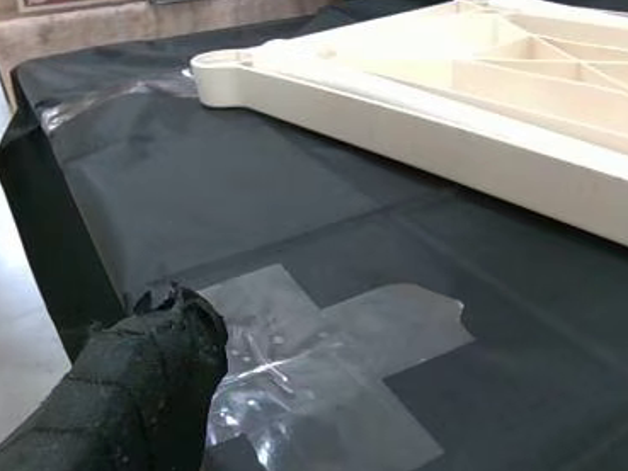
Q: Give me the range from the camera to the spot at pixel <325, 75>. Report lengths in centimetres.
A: 49.6 cm
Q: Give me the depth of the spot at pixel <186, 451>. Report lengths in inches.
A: 3.5 in
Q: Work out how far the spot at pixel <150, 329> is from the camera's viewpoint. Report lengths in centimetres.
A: 9.1 cm
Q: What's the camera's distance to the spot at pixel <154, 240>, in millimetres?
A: 380 mm
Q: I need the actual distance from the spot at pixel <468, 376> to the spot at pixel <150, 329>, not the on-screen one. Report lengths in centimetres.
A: 18.7 cm
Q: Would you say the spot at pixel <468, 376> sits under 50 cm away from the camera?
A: yep
